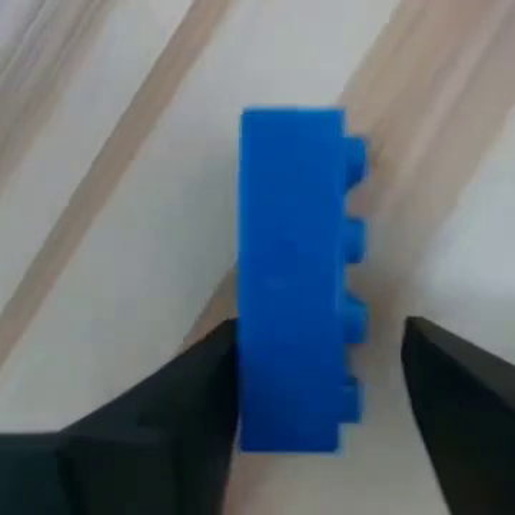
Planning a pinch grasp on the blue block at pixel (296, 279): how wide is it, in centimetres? 2.0 cm
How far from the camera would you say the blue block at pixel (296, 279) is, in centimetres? 8.5 cm
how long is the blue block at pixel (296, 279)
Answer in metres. 0.064 m
